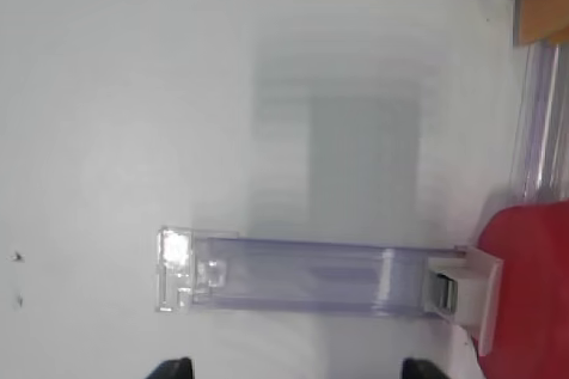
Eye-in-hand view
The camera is 271 mm above the table.
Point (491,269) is 48 mm above the table.
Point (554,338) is 81 mm above the table.
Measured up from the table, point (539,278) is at 69 mm.
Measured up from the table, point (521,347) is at 65 mm.
